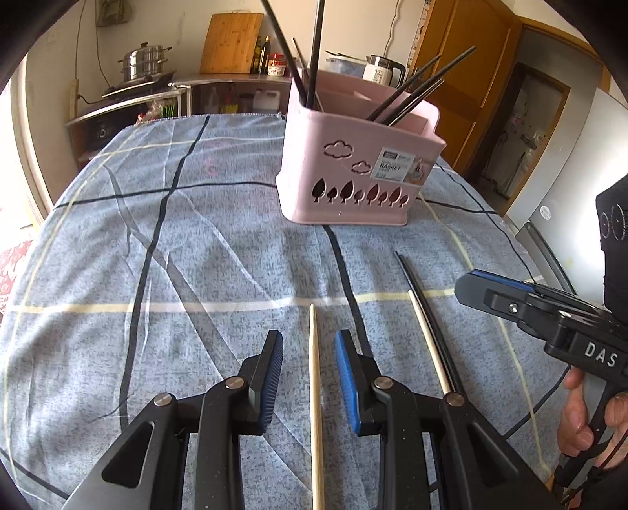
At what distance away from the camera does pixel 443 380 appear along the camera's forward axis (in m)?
0.15

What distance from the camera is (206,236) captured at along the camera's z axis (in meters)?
0.19

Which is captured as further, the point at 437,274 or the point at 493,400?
the point at 437,274

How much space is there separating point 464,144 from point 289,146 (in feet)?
5.93

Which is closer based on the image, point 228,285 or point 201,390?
point 201,390

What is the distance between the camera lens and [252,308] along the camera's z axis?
6.40 inches

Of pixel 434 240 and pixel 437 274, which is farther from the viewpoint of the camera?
pixel 434 240

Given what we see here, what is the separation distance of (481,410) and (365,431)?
0.15 meters

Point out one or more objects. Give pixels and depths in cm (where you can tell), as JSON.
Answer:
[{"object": "steel pot", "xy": [145, 63]}, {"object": "light wooden chopstick", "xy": [315, 392], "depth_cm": 13.4}, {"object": "cloth-covered table", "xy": [157, 275], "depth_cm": 16.1}, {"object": "pink utensil basket", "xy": [353, 173], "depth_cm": 20.0}, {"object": "cutting board", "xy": [232, 43]}]

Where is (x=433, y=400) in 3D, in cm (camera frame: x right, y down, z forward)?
(4.5, 4.6, 7.1)

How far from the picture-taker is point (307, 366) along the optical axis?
14.5cm

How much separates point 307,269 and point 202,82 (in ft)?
3.76

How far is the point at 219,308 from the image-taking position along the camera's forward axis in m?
0.16

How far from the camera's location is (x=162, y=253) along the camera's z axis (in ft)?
0.57

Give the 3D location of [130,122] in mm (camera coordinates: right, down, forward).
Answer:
(-973, -819, 817)

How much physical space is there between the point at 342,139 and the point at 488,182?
3.70 meters

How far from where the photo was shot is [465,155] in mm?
1403

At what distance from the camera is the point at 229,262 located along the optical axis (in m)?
0.18
